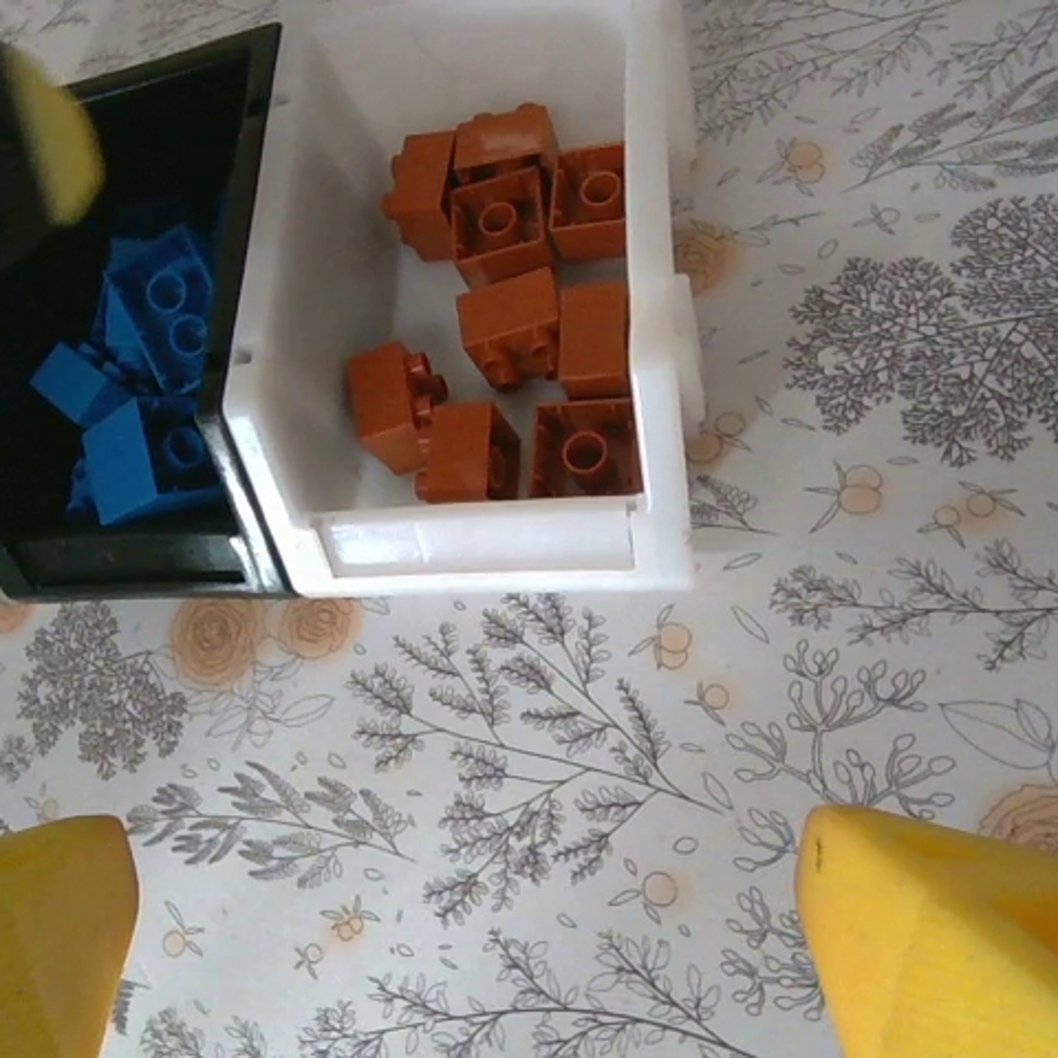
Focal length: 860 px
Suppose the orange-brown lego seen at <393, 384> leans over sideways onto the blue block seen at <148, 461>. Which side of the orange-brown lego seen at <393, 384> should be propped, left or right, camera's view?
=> Left
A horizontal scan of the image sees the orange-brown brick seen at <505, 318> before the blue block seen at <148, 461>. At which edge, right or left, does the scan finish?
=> Left
